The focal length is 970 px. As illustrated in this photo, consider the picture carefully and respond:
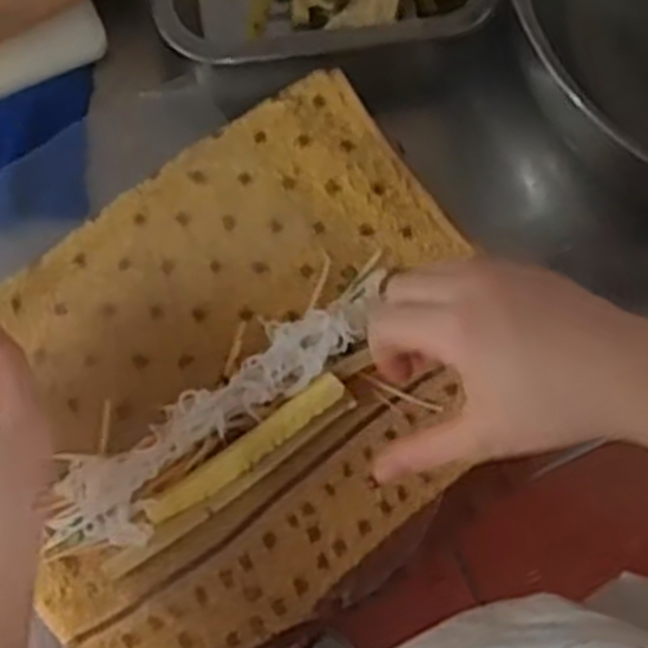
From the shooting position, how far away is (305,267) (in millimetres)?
512

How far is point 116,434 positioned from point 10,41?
229 millimetres

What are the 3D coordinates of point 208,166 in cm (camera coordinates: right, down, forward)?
(-6.3, -8.6, 52.1)

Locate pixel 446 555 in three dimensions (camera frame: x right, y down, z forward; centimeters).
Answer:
(15.6, 29.6, 130.0)

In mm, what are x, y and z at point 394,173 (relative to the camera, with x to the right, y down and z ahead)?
(38, -82, 526)

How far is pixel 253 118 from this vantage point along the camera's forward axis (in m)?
0.527

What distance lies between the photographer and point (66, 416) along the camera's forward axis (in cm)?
48.2

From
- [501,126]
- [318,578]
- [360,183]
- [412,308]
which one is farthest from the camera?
[501,126]

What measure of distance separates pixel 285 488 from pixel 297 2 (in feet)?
0.892

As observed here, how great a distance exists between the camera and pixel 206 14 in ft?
1.800

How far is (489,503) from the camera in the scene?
1.293 meters

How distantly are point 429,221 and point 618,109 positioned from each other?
11.7 cm

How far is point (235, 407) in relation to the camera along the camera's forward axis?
47.3 cm

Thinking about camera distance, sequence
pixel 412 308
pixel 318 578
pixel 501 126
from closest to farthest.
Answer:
1. pixel 412 308
2. pixel 318 578
3. pixel 501 126

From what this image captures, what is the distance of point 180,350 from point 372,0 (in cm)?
22.2

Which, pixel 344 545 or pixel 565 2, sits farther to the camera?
pixel 565 2

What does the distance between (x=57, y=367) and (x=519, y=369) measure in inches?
9.13

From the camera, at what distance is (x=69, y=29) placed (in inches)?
20.77

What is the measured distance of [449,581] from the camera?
1291mm

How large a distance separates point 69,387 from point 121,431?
0.113 ft

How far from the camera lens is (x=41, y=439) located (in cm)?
39.2
